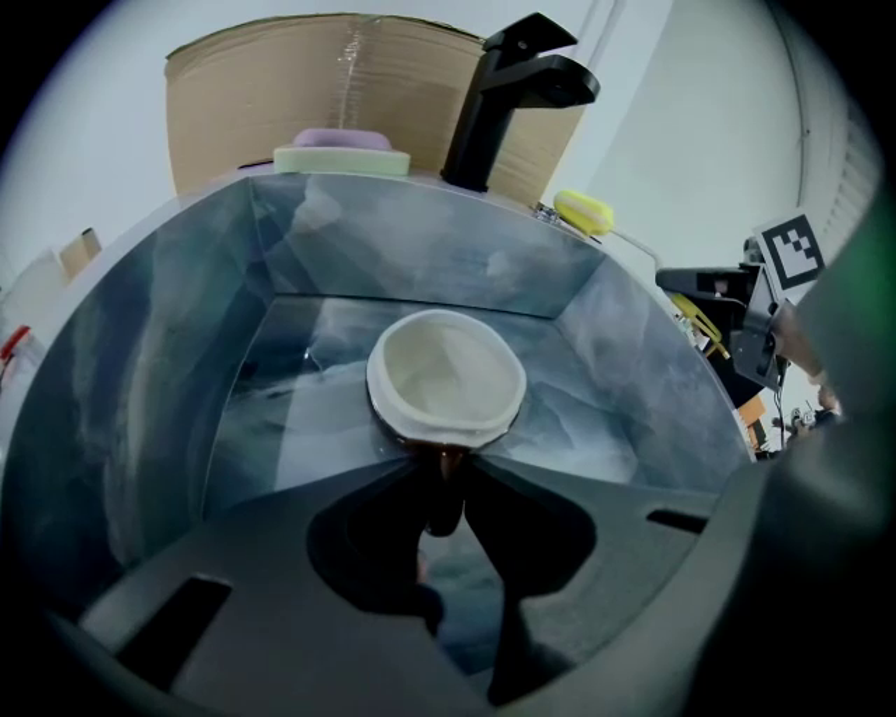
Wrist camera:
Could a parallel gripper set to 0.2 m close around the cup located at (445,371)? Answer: Yes.
